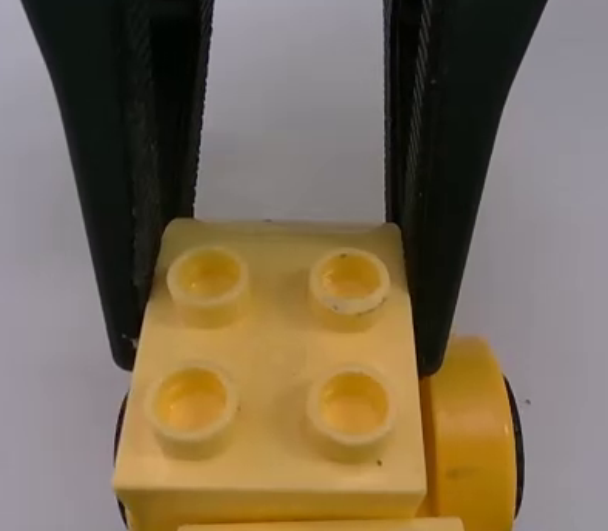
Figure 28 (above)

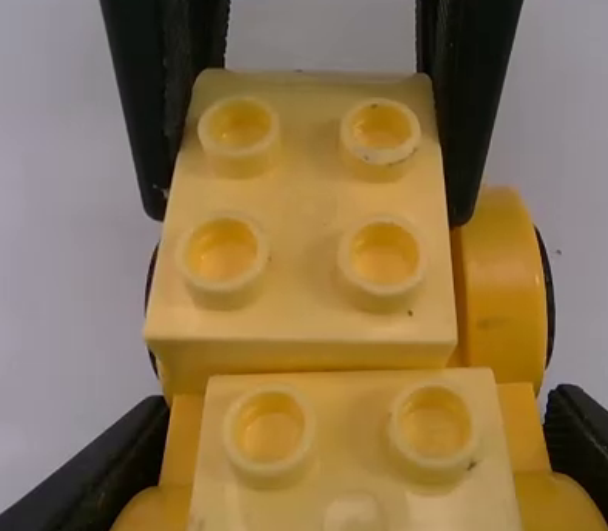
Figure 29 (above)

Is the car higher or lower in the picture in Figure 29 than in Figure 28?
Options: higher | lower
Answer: higher
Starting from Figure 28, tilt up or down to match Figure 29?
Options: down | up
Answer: down
